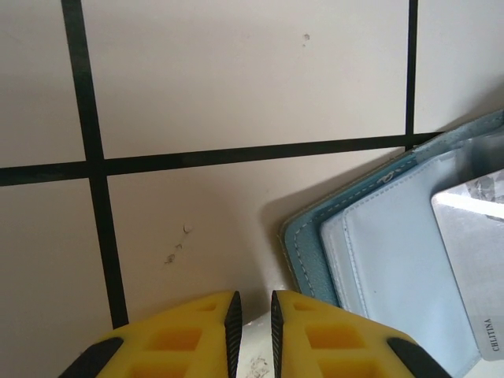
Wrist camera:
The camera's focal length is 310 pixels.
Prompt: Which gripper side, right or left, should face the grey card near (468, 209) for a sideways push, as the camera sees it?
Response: right

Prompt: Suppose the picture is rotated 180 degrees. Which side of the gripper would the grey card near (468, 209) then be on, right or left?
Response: left

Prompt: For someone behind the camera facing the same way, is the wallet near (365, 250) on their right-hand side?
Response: yes

